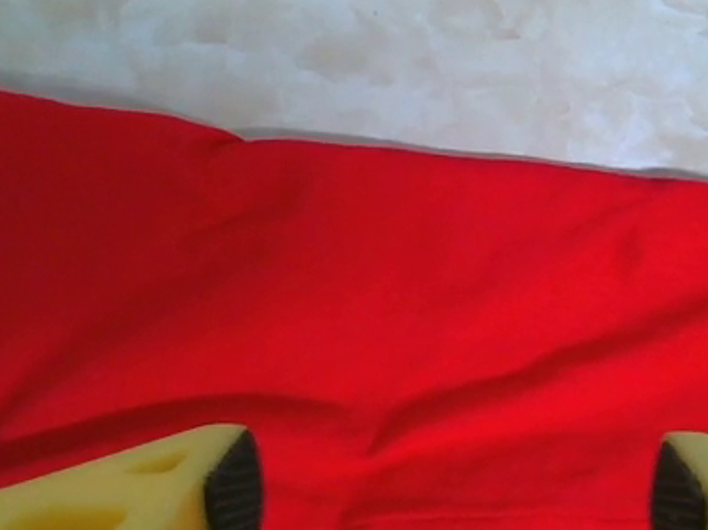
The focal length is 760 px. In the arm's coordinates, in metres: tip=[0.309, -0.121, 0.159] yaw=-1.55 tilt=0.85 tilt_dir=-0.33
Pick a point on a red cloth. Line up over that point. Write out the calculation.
Red cloth: pixel (465, 301)
Spot straight below the gripper: (283, 456)
Offset right in the picture ≈ 0.055 m
Offset up in the picture ≈ 0.049 m
Picture right, in the arm's axes = (cos(yaw), sin(yaw)) = (cos(-1.55), sin(-1.55)) = (0.021, -1.000)
Picture up, in the arm's axes = (-sin(yaw), cos(yaw)) = (1.000, 0.021)
Move = offset right × picture right + offset up × picture up = 0.055 × (0.021, -1.000) + 0.049 × (1.000, 0.021) = (0.050, -0.054) m
Target = tip + move = (0.309, -0.121) + (0.050, -0.054) = (0.359, -0.175) m
Distance to move = √(0.050² + (-0.054)²) = 0.074 m
Lined up before moving (within 0.02 m)? 0.074 ≥ 0.02, so no
